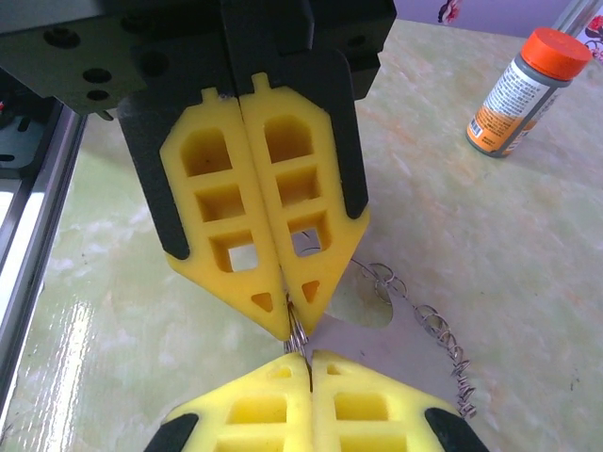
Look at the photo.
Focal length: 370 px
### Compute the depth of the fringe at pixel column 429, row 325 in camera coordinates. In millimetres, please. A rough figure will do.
248mm

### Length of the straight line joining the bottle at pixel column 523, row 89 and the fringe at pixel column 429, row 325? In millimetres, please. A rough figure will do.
228mm

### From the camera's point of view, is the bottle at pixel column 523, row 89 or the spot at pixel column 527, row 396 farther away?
the bottle at pixel column 523, row 89

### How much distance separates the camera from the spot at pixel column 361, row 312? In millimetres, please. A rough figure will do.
244mm

